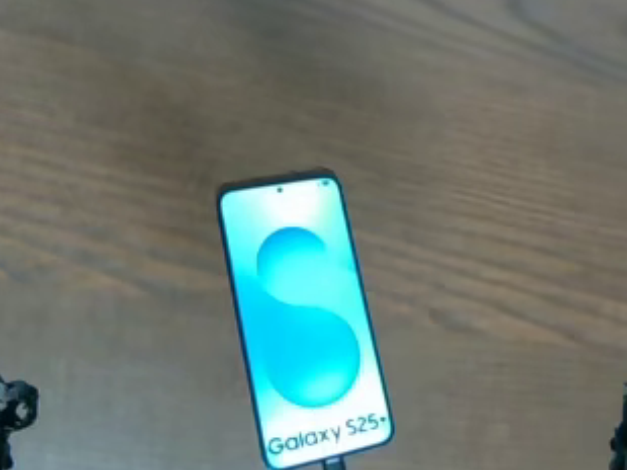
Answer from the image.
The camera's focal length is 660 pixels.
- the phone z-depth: 36 cm
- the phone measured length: 16 cm
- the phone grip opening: 8 cm
